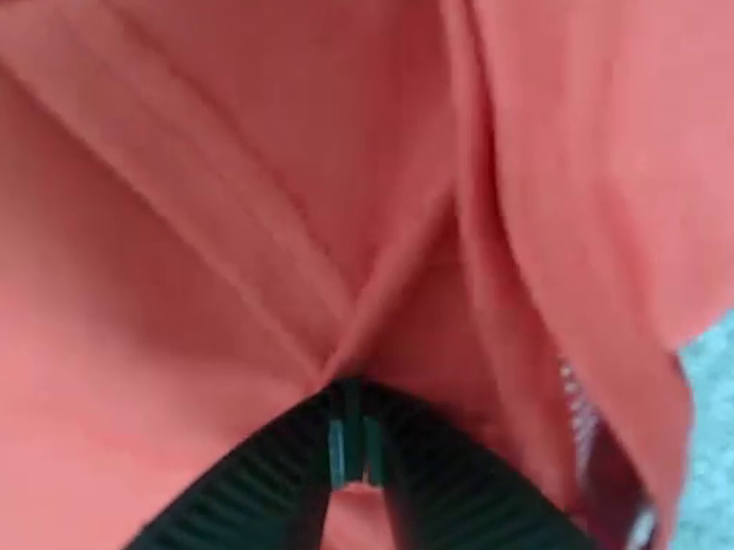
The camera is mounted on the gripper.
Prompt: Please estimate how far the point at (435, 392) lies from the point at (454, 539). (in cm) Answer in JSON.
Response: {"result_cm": 3.9}

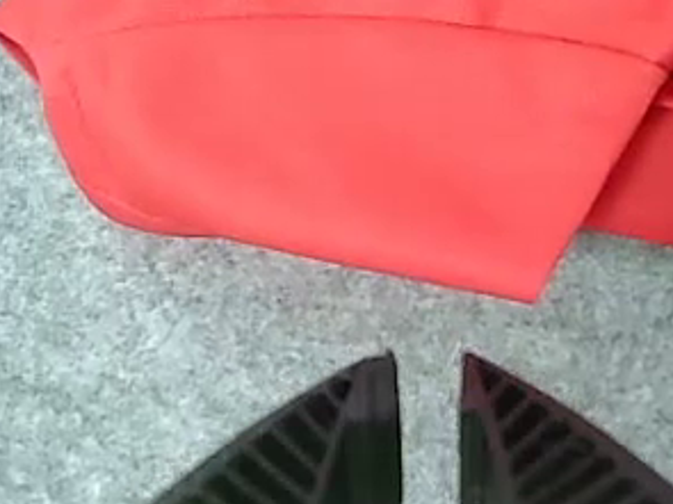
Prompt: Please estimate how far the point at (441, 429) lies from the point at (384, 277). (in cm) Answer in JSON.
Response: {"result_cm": 3.7}

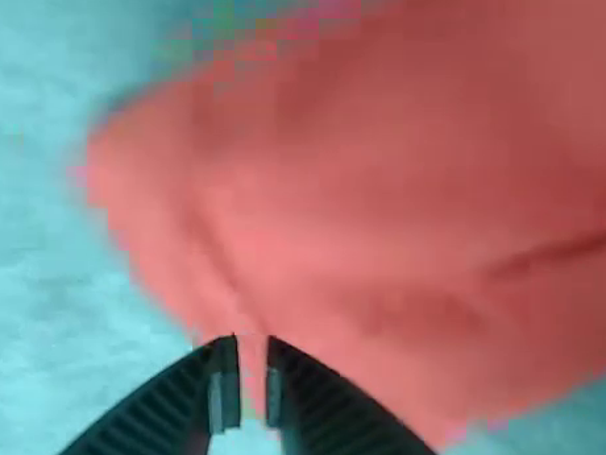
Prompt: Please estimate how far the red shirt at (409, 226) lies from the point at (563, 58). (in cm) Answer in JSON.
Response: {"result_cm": 6.1}

